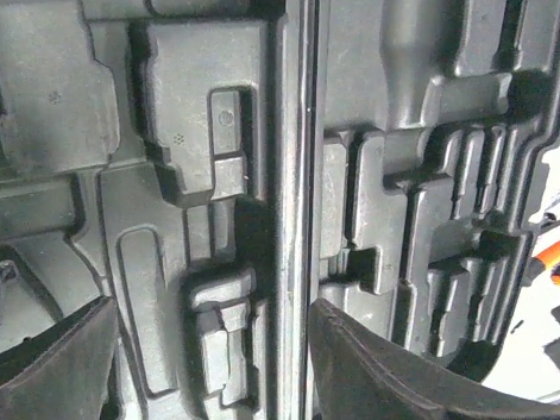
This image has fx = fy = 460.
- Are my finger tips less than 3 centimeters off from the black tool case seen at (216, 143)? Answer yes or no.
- No
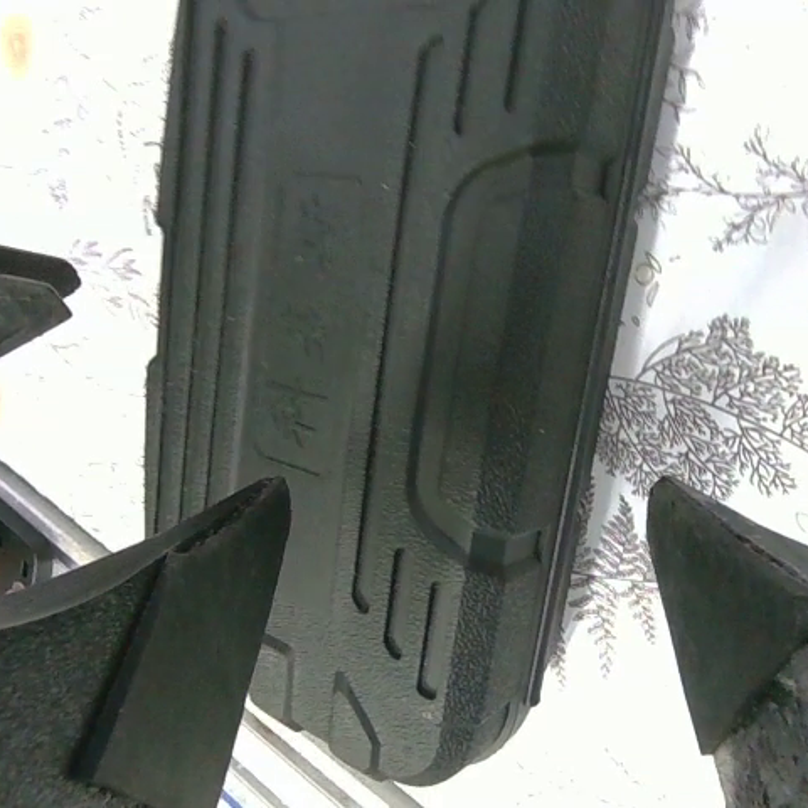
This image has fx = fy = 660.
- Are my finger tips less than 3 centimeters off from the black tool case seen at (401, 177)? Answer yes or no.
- No
